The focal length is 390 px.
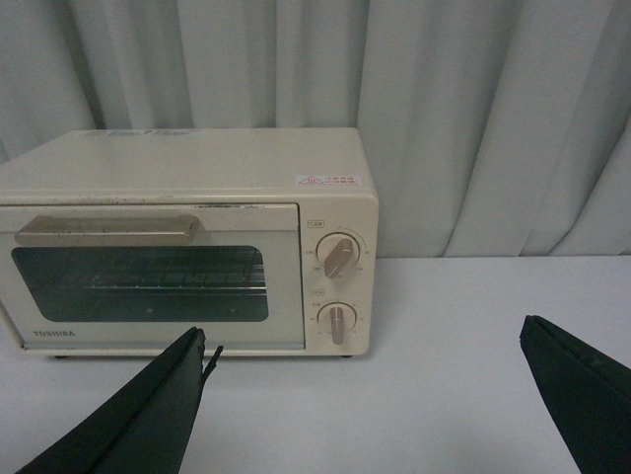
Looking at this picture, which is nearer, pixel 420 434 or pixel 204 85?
pixel 420 434

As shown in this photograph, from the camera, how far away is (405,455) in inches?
13.27

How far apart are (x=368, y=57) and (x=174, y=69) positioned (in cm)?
22.3

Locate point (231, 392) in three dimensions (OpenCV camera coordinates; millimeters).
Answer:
(-85, 151, 393)

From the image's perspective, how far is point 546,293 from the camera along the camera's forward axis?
52.2cm

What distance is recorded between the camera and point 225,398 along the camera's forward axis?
38.7 cm

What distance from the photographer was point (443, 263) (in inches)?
22.95

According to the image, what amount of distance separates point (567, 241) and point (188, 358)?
62.5 centimetres

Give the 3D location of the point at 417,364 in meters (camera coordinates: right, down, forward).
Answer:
(0.109, 0.132, 0.422)

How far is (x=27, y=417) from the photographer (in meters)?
0.37

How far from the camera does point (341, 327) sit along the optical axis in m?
0.37

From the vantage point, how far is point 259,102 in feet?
1.52

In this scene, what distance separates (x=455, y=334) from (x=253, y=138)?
324mm

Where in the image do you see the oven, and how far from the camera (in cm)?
(188,242), 29.2 cm

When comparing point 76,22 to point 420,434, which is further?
point 76,22

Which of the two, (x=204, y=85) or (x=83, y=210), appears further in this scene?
(x=204, y=85)

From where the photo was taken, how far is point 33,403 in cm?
38.3

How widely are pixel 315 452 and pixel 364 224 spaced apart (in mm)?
202
